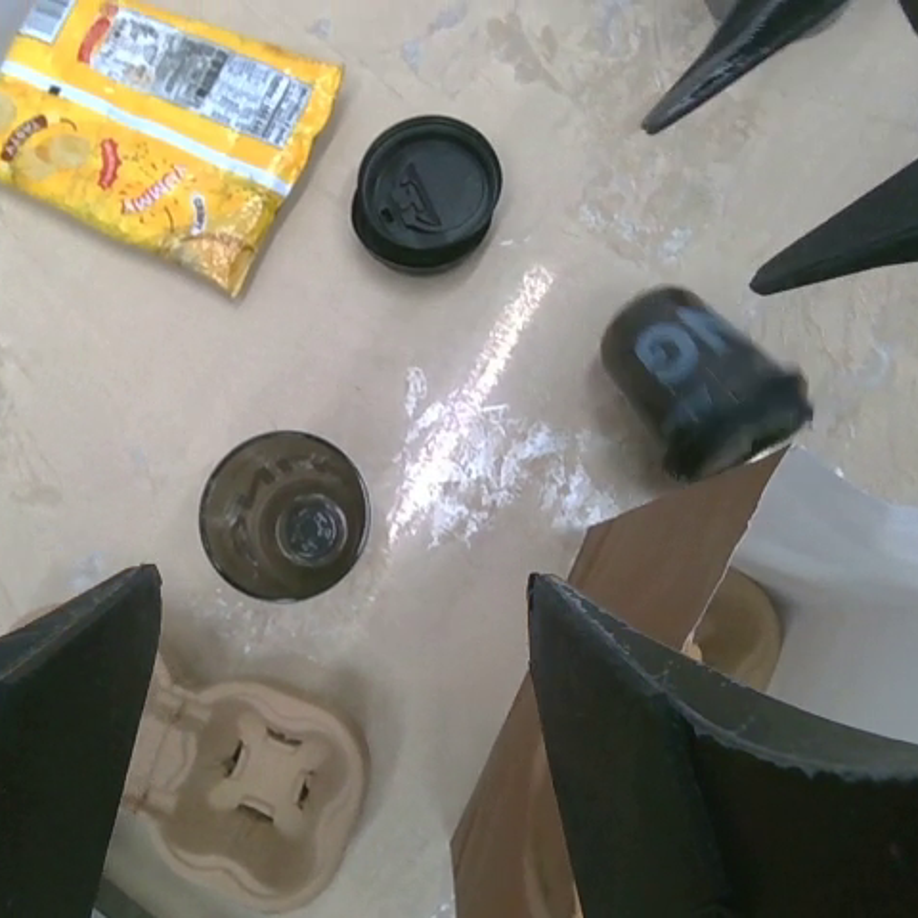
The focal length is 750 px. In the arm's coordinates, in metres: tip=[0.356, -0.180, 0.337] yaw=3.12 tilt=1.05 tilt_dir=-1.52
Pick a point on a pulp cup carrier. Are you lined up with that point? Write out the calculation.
Pulp cup carrier: at (245, 775)
Where the gripper would land if lowered straight down: (420, 609)
Gap right in the image ≈ -0.099 m
Gap up in the image ≈ -0.093 m
Image right, in the arm's axes = (cos(yaw), sin(yaw)) = (cos(3.12), sin(3.12)) = (-1.000, 0.022)
Image up, in the arm's axes = (-sin(yaw), cos(yaw)) = (-0.022, -1.000)
Move = gap right · image right + gap up · image up = -0.099 · (-1.000, 0.022) + (-0.093) · (-0.022, -1.000) = (0.101, 0.091) m
Target = tip + move = (0.356, -0.180) + (0.101, 0.091) = (0.457, -0.089) m
Length of the move = √(0.101² + 0.091²) = 0.136 m
Lined up (within 0.02 m)? 0.136 ≥ 0.02, so no
